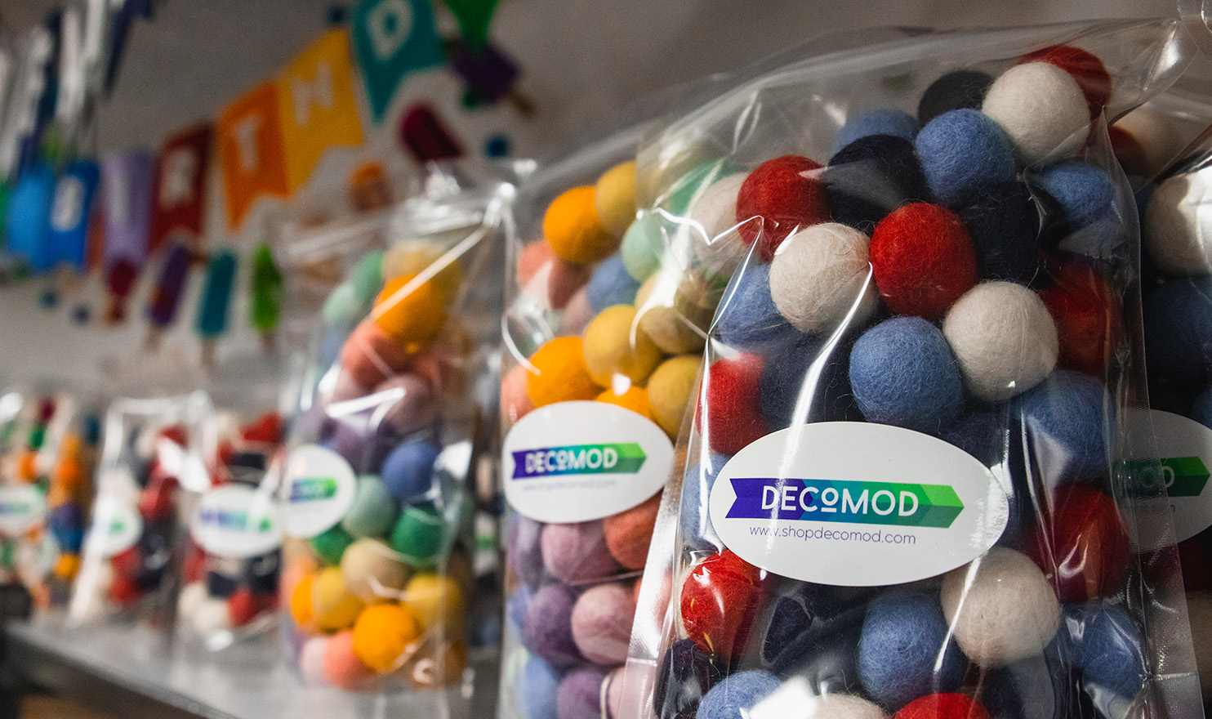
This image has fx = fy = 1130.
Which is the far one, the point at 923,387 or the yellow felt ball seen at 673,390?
The yellow felt ball seen at 673,390 is farther.

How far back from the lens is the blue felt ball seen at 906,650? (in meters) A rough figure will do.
The blue felt ball seen at 906,650 sits about 0.24 meters away.

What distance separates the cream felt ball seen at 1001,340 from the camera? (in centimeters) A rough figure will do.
Depth: 25 centimeters.

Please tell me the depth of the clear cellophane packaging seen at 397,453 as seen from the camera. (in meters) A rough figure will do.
Maybe 0.42 meters.

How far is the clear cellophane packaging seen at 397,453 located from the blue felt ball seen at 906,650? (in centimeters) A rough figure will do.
23 centimeters

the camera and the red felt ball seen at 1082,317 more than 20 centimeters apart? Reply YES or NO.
YES.

